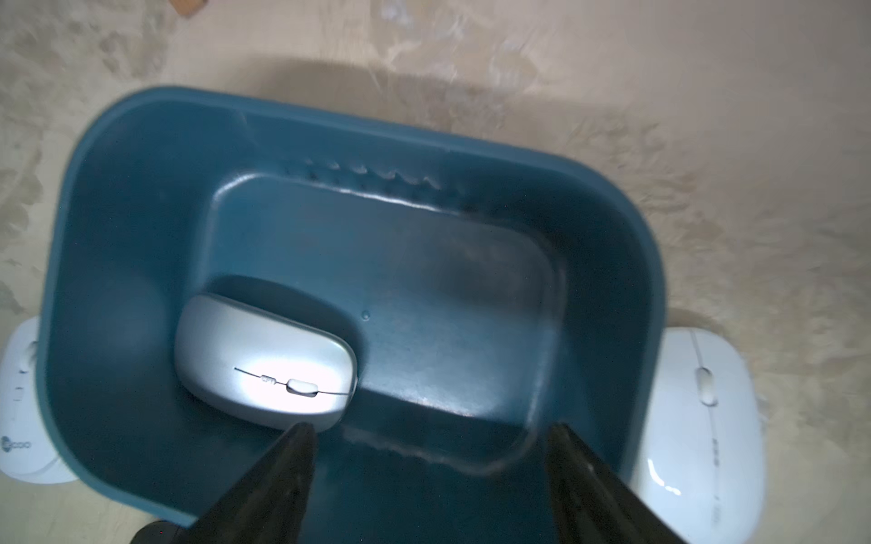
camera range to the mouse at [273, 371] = 6.6 in
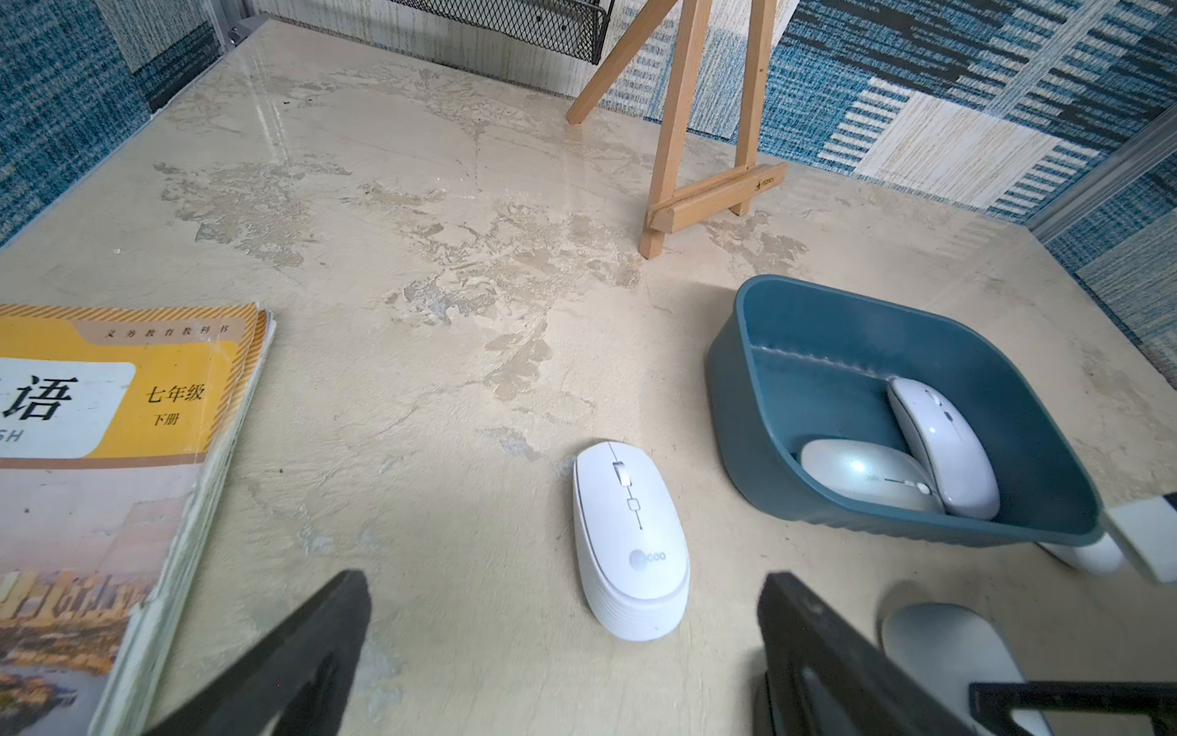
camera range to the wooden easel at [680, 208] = 13.1 in
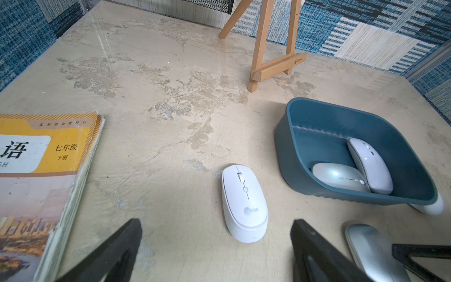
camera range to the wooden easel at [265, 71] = 12.6 in
